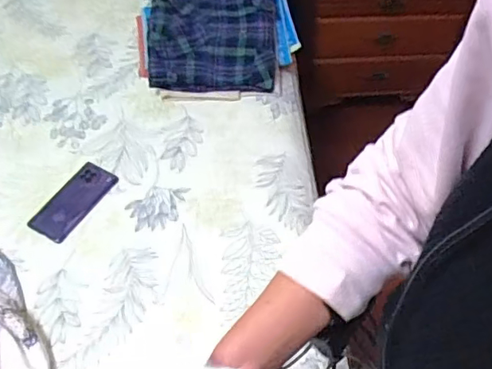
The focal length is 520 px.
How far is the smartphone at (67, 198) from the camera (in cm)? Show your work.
Edges: (103, 168), (41, 235)
Physical size across the line of sight ≈ 17.1 cm
Size in the image = √((103 − 41)² + (235 − 168)²) = 91 px
Distance = focal length × physical size ÷ size in the image = 520 × 17.1 ÷ 91 = 97.7 cm
